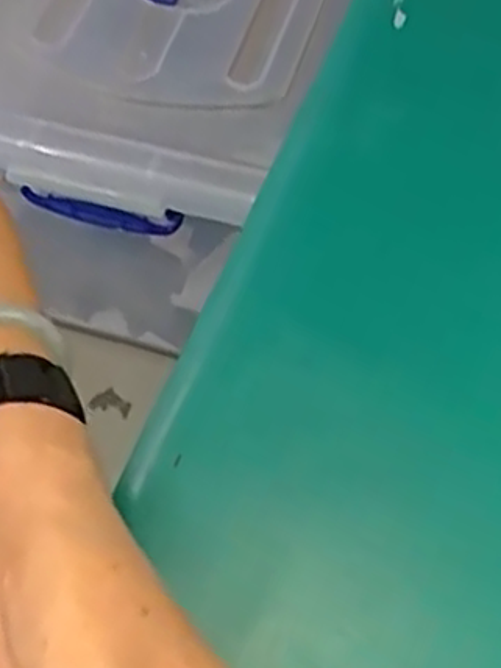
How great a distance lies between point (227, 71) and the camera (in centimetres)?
94.3

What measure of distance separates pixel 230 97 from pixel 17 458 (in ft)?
2.266

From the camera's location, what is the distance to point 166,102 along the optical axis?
92.5 centimetres

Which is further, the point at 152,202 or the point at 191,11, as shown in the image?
the point at 191,11

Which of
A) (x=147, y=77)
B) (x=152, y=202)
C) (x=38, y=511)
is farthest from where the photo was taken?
(x=147, y=77)

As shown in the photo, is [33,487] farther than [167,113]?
No

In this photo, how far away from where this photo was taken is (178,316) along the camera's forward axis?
1.169 metres

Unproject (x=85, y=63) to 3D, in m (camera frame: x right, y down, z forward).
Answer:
(-0.172, -0.282, 0.989)

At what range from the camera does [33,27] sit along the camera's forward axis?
102.1cm

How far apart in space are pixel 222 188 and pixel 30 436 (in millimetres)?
582

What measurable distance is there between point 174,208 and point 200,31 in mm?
231

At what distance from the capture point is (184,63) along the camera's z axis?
3.179ft

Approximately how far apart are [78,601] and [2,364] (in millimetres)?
90

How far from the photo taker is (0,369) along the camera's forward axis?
0.306 m

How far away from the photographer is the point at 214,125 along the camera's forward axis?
2.917 ft

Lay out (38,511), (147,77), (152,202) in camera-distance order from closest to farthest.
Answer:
1. (38,511)
2. (152,202)
3. (147,77)

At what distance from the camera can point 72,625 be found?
9.63 inches

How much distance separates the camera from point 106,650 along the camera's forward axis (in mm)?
242

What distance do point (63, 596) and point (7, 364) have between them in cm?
8.8

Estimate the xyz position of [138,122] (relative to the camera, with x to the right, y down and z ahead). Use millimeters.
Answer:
(-108, -203, 915)

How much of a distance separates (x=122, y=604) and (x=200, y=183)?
63.7 centimetres

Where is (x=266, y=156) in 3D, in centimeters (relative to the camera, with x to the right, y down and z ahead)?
(1.3, -15.7, 85.3)

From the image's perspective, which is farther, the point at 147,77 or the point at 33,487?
the point at 147,77
